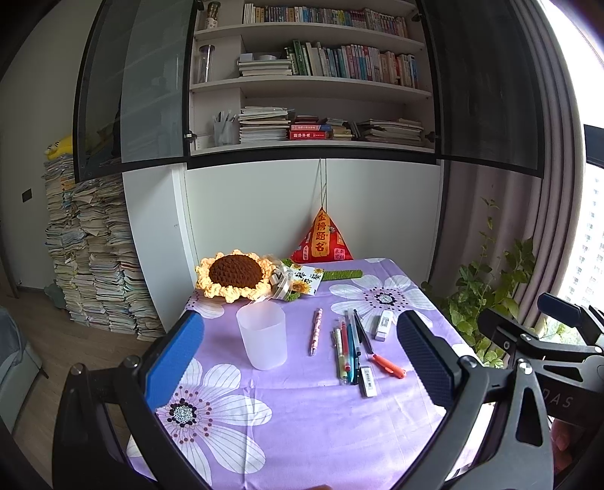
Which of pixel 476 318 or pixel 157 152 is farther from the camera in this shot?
pixel 157 152

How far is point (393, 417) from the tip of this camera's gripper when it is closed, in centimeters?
26.4

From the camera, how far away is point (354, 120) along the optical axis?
1024 mm

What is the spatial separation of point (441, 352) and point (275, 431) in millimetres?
276

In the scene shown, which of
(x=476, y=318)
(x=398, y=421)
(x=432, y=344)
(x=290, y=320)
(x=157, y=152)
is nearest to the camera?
(x=432, y=344)

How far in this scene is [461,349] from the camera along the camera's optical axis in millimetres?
331

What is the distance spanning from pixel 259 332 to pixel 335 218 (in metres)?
0.635

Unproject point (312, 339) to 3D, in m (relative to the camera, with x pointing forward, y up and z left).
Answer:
(0.407, -0.174, -0.017)

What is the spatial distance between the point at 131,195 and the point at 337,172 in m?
0.776

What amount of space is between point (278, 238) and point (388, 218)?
17.76 inches

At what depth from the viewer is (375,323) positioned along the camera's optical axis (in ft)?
1.437

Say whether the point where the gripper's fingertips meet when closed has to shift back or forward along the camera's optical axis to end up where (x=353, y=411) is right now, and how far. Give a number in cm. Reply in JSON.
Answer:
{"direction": "forward", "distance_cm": 12.9}

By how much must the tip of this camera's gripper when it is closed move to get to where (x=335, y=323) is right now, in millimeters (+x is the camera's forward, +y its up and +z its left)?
(316, -121, -66)

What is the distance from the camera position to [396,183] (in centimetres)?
84.5

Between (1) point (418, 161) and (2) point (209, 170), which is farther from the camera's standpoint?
(1) point (418, 161)

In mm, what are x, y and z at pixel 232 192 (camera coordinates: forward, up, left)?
(787, 194, 254)

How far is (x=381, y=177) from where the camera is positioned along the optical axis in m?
0.829

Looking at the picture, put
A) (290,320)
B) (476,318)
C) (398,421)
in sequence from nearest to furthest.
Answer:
(398,421)
(290,320)
(476,318)

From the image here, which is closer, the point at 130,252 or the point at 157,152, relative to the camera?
the point at 157,152

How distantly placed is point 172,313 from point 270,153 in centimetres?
78.9

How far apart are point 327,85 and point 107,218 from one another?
111.0cm

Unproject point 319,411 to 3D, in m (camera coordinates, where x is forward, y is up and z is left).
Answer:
(0.264, -0.232, -0.023)

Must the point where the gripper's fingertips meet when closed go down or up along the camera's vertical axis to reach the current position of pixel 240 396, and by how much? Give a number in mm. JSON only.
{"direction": "down", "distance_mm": 190}

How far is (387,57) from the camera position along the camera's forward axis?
0.758m

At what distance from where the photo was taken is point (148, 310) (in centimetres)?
93.4

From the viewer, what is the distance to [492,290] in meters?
0.569

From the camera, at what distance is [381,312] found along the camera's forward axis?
47.1cm
